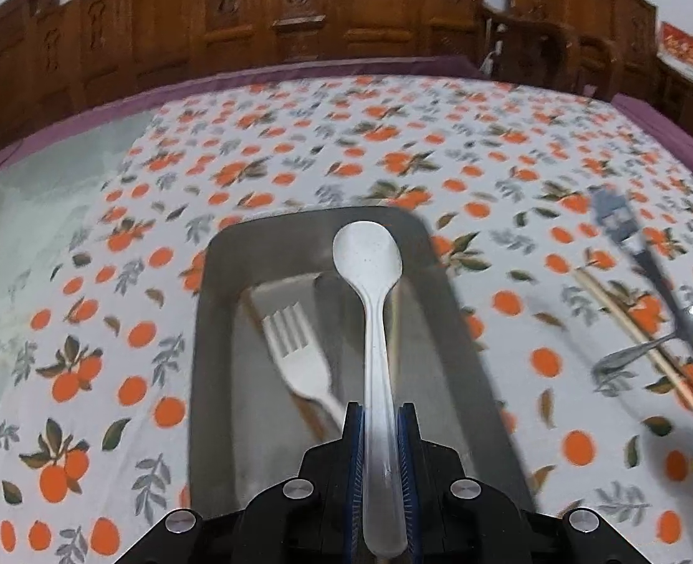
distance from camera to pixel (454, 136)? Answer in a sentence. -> Pixel (454, 136) has a depth from the camera of 41.0 cm.
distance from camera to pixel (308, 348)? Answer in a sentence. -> Pixel (308, 348) has a depth from the camera of 19.4 cm.
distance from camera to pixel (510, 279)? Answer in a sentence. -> Pixel (510, 279) has a depth from the camera of 25.2 cm.
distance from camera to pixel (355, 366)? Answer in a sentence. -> Pixel (355, 366) has a depth from the camera of 20.6 cm.
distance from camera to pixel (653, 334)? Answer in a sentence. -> Pixel (653, 334) has a depth from the camera of 21.3 cm.
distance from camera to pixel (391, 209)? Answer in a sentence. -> Pixel (391, 209) has a depth from the camera of 22.0 cm.
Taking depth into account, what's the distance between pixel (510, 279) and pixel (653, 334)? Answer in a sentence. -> The Euclidean distance from pixel (510, 279) to pixel (653, 334) measures 12.1 cm.
